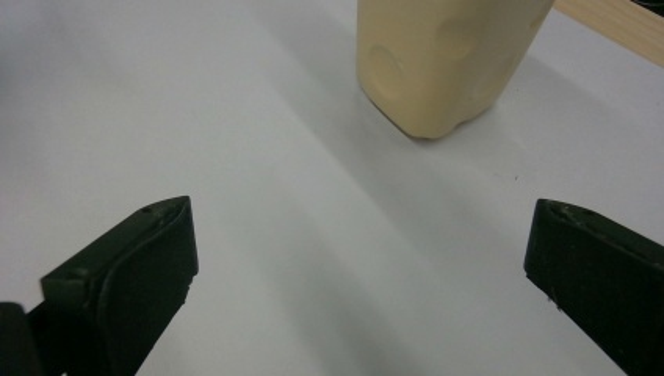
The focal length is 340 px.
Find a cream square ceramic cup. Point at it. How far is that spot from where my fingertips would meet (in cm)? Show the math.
Where the fingertips would meet: pixel (358, 207), depth: about 11.2 cm
Cream square ceramic cup: pixel (440, 47), depth: about 15.9 cm
Forward = object depth - fingertip depth = 15.9 - 11.2 = 4.7 cm
Right of the fingertips: about 4.3 cm
Down from the fingertips: about -7.2 cm
Total distance = sqrt(forward^2 + right^2 + down^2) = sqrt(4.7^2 + 4.3^2 + (-7.2)^2) = 9.6 cm
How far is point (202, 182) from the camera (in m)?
0.221
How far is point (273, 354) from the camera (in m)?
0.170
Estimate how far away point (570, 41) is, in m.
0.268
